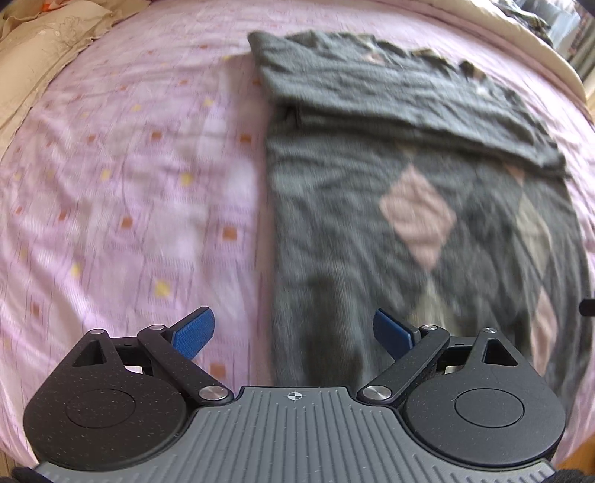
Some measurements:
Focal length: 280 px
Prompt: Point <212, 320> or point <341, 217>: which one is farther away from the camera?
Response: Point <341, 217>.

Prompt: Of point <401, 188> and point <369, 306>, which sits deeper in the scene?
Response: Point <401, 188>.

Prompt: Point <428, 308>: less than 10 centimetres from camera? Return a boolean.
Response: False

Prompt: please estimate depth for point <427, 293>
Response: Approximately 16.7 centimetres.

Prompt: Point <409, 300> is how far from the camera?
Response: Approximately 16.5 centimetres.

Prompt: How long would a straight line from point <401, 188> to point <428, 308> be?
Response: Approximately 9.1 centimetres.

